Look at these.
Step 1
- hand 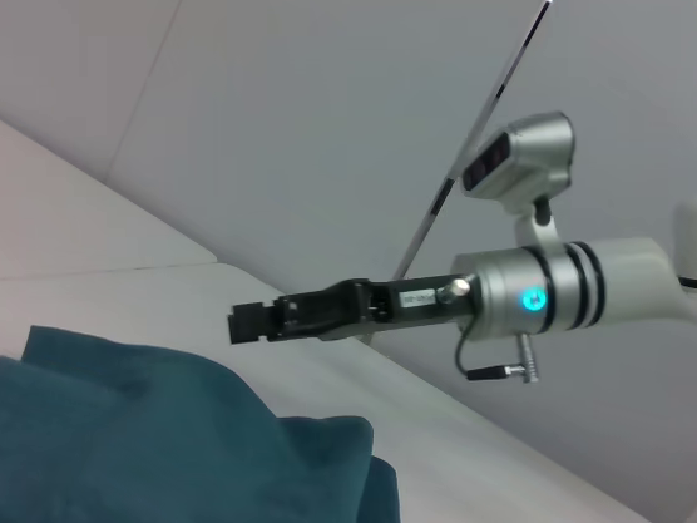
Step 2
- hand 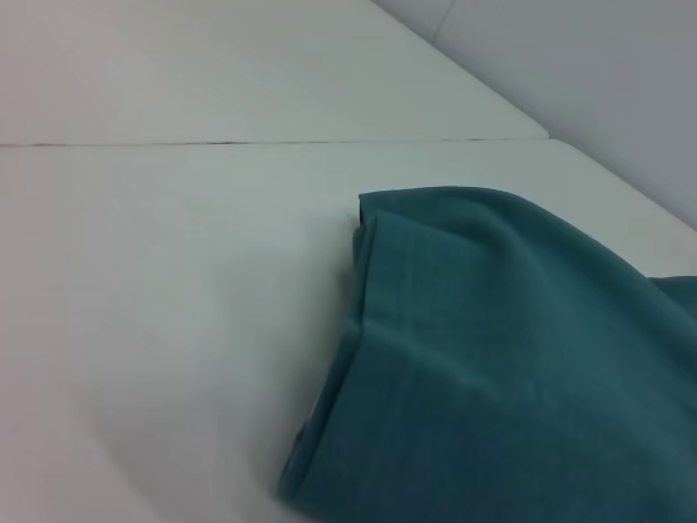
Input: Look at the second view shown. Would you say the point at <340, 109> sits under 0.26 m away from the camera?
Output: No.
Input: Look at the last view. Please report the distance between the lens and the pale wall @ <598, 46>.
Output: 0.79 m.
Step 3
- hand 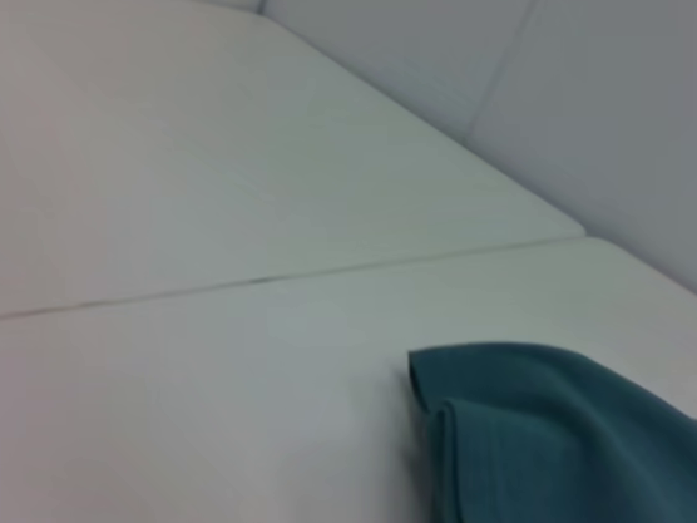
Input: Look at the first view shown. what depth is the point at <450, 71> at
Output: 0.81 m.
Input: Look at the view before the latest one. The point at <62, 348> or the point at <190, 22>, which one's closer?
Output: The point at <62, 348>.
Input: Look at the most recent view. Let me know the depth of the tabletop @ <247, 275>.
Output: 0.45 m.
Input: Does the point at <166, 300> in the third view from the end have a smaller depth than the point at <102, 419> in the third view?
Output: No.
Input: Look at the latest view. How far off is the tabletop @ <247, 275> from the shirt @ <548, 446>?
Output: 0.20 m.
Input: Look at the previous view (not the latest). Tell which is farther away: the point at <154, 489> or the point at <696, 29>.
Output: The point at <696, 29>.
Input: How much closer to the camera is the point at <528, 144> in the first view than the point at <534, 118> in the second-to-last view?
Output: 0.37 m.
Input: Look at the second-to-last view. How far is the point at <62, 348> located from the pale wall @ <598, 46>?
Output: 0.68 m.
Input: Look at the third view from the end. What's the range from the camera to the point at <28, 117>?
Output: 0.98 m.
